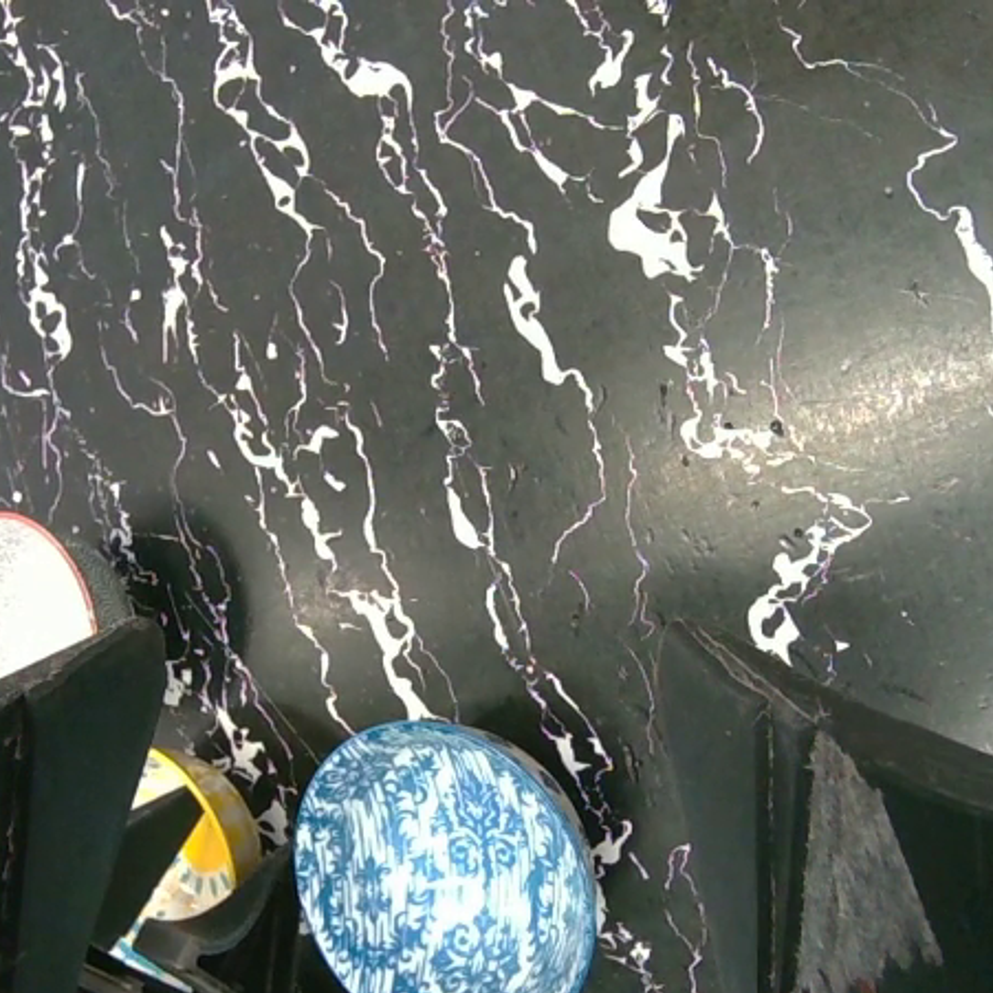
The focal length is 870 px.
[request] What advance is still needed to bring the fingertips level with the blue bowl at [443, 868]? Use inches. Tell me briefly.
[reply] Around 1.5 in to go.
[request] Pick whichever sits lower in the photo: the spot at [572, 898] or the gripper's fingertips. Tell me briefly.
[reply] In the photo, the spot at [572, 898] appears lower than the gripper's fingertips.
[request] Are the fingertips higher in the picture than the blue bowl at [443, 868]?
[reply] Yes.
